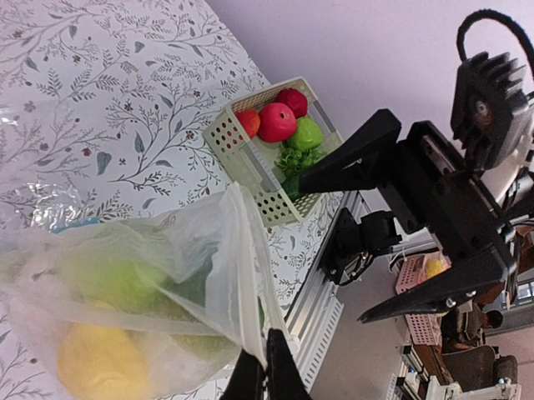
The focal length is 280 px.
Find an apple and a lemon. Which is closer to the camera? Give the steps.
Apple: pixel (279, 121), depth ≈ 49.7 cm
Lemon: pixel (103, 366), depth ≈ 15.0 cm
Comparison: 15.0 < 49.7
Closer: lemon
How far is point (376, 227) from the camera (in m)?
0.517
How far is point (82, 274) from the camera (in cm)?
20.1
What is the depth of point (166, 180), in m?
0.372
